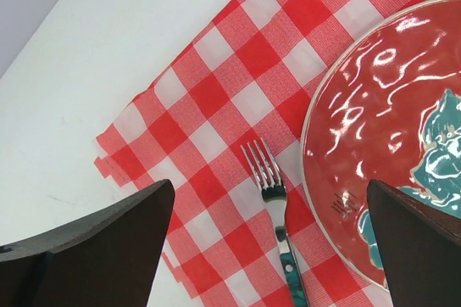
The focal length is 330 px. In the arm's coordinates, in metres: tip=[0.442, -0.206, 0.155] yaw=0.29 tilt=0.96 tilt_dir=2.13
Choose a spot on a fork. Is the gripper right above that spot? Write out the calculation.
Fork: at (278, 237)
Where the gripper would land: (324, 175)
Offset right in the image ~ -0.044 m
Offset up in the image ~ -0.055 m
Image right, in the arm's axes = (cos(yaw), sin(yaw)) = (cos(0.29), sin(0.29)) = (0.958, 0.286)
Image up, in the arm's axes = (-sin(yaw), cos(yaw)) = (-0.286, 0.958)
Move = offset right * image right + offset up * image up = -0.044 * (0.958, 0.286) + (-0.055) * (-0.286, 0.958) = (-0.026, -0.065) m
Goal = tip + move = (0.442, -0.206) + (-0.026, -0.065) = (0.416, -0.271) m
Distance to move = sqrt((-0.026)**2 + (-0.065)**2) = 0.070 m
Lined up (within 0.02 m)? 0.070 >= 0.02, so no
